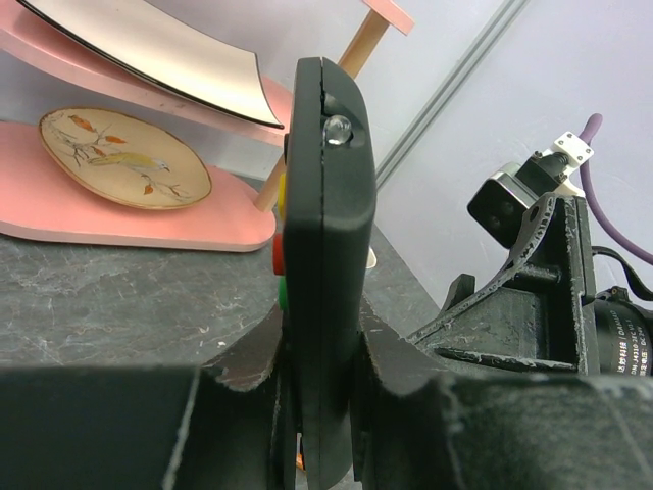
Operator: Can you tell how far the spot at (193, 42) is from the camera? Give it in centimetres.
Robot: 45.5
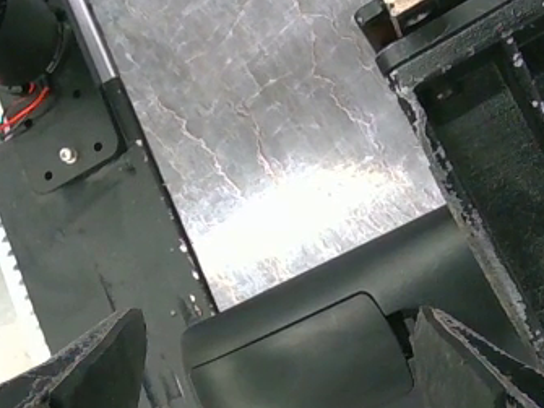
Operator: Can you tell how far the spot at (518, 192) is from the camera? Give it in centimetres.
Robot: 13.3
